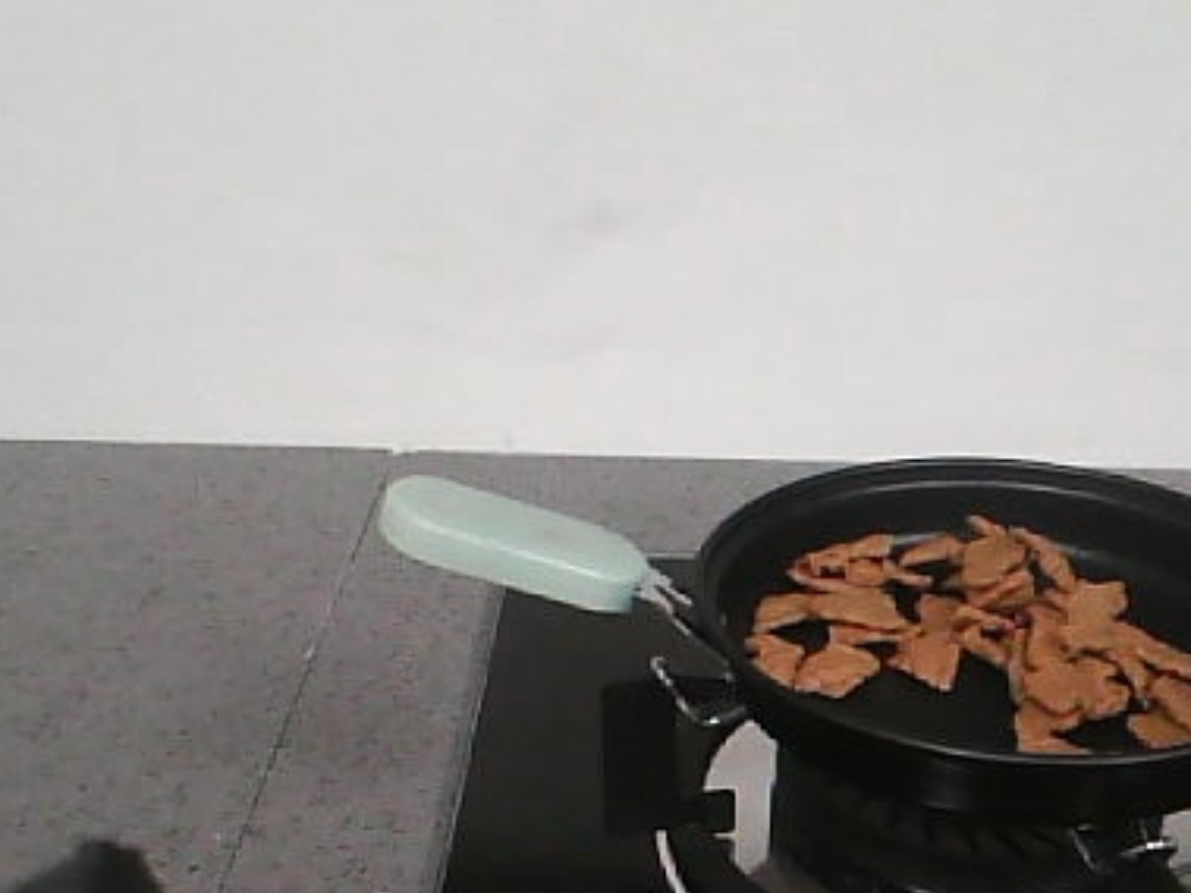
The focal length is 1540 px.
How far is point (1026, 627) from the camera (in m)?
0.411
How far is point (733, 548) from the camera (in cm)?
43.7
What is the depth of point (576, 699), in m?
0.513
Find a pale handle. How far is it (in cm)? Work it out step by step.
Pixel: (469, 529)
Opposite edges: (381, 506), (656, 585)
Span in the image = √((656 - 381)² + (585 - 506)²) = 286 px
True span ≈ 6.9 cm
Distance = focal length · true span / span in the image = 1540 · 6.9 / 286 = 37.2 cm
